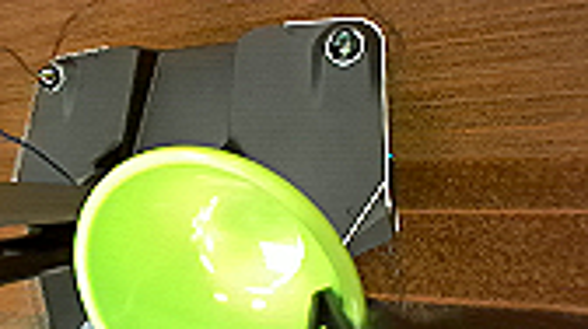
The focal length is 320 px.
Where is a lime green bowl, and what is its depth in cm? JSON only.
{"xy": [208, 250], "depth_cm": 15.6}
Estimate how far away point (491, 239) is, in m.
0.627
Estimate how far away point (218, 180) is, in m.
0.162
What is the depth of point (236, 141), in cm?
47.0
